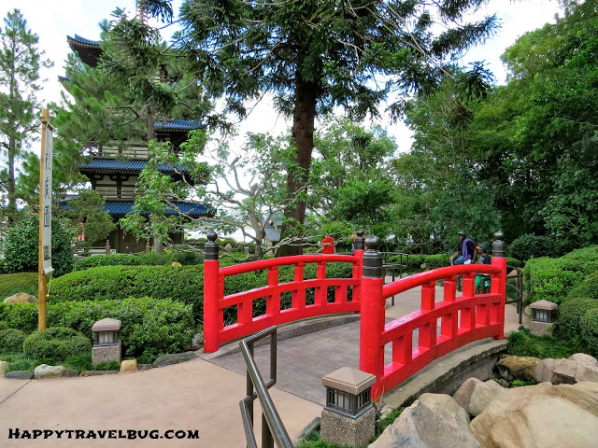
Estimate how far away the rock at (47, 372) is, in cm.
405.5
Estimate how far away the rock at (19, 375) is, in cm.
402.7
